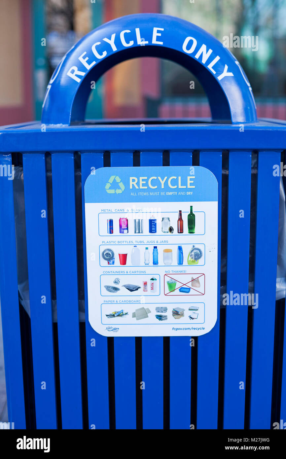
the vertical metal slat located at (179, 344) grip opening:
4 cm
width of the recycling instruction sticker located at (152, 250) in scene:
24 cm
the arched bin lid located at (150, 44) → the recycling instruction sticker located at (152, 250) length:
39 cm
